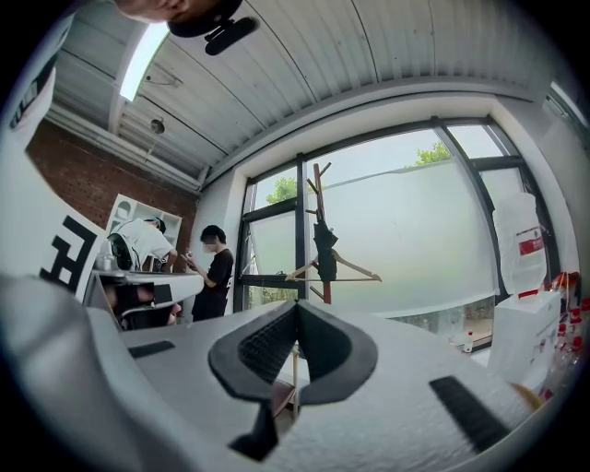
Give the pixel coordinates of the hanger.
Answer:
(356, 270)

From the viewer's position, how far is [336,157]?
4.796 ft

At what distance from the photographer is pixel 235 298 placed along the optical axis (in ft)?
5.093

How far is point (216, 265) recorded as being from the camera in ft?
3.587

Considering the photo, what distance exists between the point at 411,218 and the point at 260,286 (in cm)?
156.8

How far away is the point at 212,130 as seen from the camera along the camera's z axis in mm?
1488

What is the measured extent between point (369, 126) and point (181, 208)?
10.106ft

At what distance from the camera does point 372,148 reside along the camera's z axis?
49.36 inches

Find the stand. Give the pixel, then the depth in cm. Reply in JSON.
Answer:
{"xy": [319, 188], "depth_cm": 68.9}

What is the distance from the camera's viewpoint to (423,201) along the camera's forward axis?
892 mm

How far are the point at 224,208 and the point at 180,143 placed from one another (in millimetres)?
1399

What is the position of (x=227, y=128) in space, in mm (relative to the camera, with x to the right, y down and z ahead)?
(-926, -1399, 1498)

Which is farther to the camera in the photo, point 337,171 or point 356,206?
point 337,171

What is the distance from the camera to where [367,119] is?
1.100m

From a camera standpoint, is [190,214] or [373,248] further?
[190,214]

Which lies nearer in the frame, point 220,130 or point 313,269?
point 313,269

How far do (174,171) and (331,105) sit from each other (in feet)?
7.801

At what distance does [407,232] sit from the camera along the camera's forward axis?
36.35 inches

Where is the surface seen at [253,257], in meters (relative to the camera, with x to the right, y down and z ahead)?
(-0.586, 0.338, 1.825)
